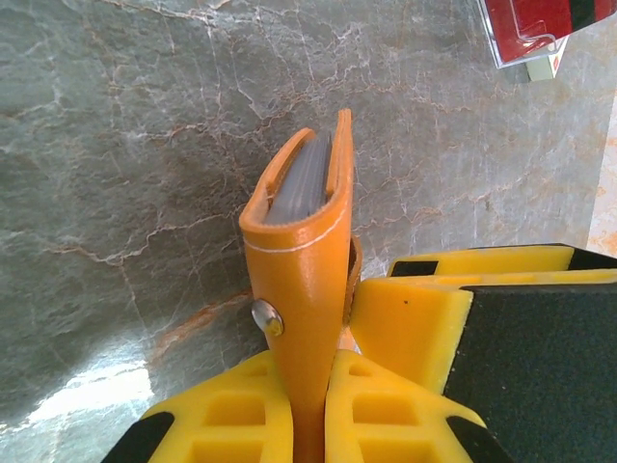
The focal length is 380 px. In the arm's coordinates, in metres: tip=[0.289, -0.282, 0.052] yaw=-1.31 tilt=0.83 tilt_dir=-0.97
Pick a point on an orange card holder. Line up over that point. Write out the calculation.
Orange card holder: at (301, 256)
Going straight down, the gripper lands at: (218, 323)
Offset right in the picture ≈ -0.020 m, ignoring height (the point only appears right of the landing spot because of the viewpoint)
Offset up in the picture ≈ 0.037 m
Picture right, in the arm's axes = (cos(yaw), sin(yaw)) = (cos(-1.31), sin(-1.31)) = (0.258, -0.966)
Picture up, in the arm's axes = (-sin(yaw), cos(yaw)) = (0.966, 0.258)
Move = offset right · picture right + offset up · picture up = -0.020 · (0.258, -0.966) + 0.037 · (0.966, 0.258) = (0.031, 0.029) m
Target = tip + move = (0.289, -0.282) + (0.031, 0.029) = (0.320, -0.253) m
Distance to move = √(0.031² + 0.029²) = 0.042 m
Already lined up (within 0.02 m)? 0.042 ≥ 0.02, so no
